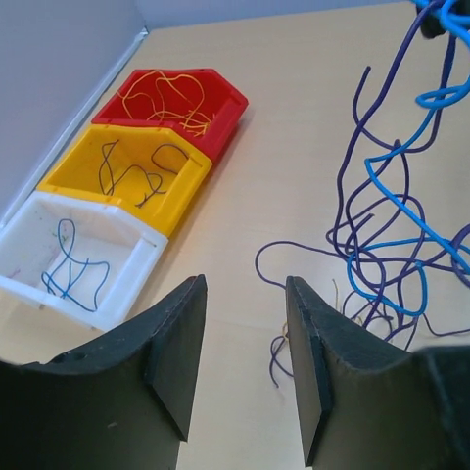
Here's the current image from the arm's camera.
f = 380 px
is the yellow bin at <146, 171> on the left of the claw? Yes or no?
=> Yes.
quick one: does the white bin at <24, 252> move right or left to get to the yellow bin at <146, 171>?
=> Right.
To bring the white bin at <24, 252> over to the yellow bin at <146, 171>, does the robot need to move it down or up in the image?
=> Up.
